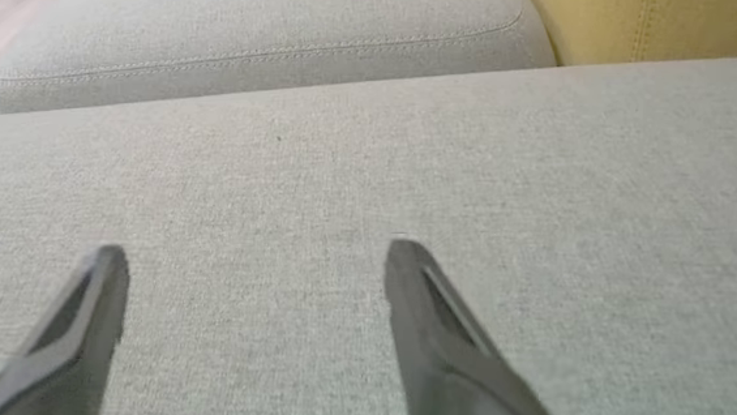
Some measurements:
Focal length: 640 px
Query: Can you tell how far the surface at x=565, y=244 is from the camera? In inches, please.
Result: 9.6in
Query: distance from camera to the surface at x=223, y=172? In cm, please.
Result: 29.7cm
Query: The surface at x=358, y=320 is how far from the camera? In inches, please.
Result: 8.4in
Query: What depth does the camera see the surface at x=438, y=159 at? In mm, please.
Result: 298mm
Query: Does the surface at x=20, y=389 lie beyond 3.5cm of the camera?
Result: Yes
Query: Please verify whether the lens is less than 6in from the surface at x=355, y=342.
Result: No
